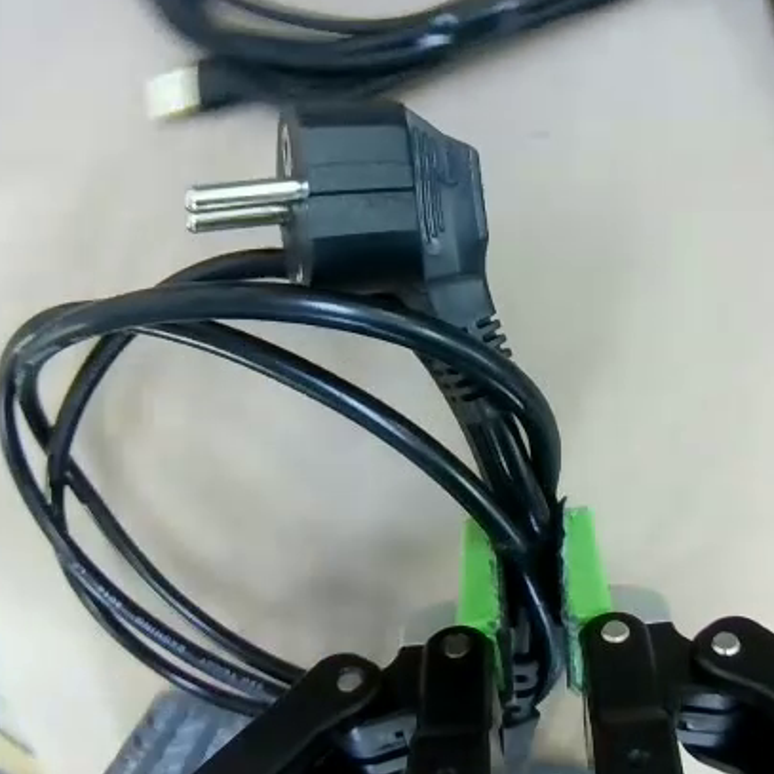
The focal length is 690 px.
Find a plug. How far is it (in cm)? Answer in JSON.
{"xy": [375, 194], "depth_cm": 11.0}
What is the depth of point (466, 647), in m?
0.106
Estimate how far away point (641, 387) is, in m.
0.184
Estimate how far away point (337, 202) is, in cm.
10.8
